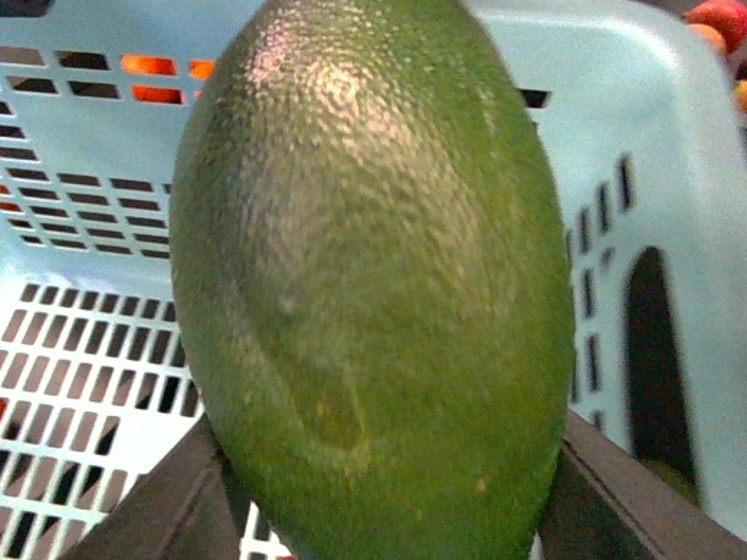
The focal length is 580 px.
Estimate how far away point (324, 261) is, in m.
0.065
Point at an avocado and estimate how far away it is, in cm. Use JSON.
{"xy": [367, 287], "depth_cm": 6.5}
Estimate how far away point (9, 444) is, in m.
0.321
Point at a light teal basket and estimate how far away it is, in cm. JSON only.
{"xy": [713, 202], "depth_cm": 15.8}
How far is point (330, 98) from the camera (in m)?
0.066
